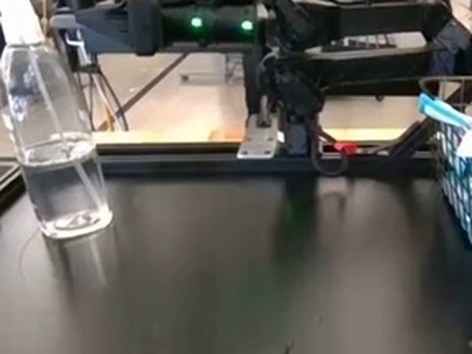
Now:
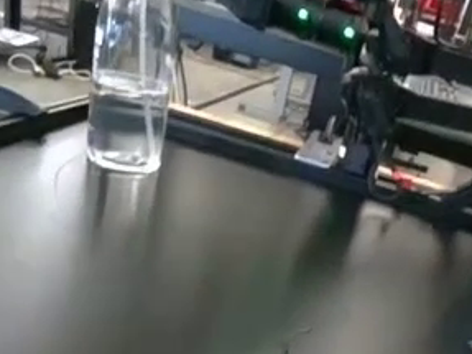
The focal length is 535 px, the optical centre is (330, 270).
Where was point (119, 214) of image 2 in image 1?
[88, 282]
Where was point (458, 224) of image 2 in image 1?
[411, 173]
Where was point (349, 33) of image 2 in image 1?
[247, 26]
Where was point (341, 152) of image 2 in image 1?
[280, 137]
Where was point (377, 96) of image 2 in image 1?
[295, 76]
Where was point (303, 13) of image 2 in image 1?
[196, 22]
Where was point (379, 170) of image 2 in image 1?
[321, 143]
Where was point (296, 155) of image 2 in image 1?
[239, 154]
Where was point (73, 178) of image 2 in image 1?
[36, 257]
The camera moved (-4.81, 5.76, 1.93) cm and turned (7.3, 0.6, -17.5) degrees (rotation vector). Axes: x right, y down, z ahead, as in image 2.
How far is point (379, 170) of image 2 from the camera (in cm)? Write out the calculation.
Match in image 1: (321, 143)
Lens distortion: small
Corrected for the turn = (321, 143) rotated by (-7.3, -0.6, 17.5) degrees = (343, 214)
Disparity in y = 214 − 170 = 44 px
Pixels from centre = 214 − 270 = -56 px
Depth = (focal length × move down − pixels from centre × move ahead) / disparity = (535 × 5.76 − (-56) × 1.93) / 44 = (3081.6 − (-108.08)) / 44 = 3189.68 / 44 = 72.5 cm
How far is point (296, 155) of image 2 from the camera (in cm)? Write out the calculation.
Match in image 1: (239, 154)
Lens distortion: small
Corrected for the turn = (239, 154) rotated by (-7.3, -0.6, 17.5) degrees = (263, 200)
Disparity in y = 200 − 155 = 45 px
Pixels from centre = 200 − 270 = -70 px
Depth = (focal length × move down − pixels from centre × move ahead) / disparity = (535 × 5.76 − (-70) × 1.93) / 45 = (3081.6 − (-135.1)) / 45 = 3216.7 / 45 = 71.5 cm
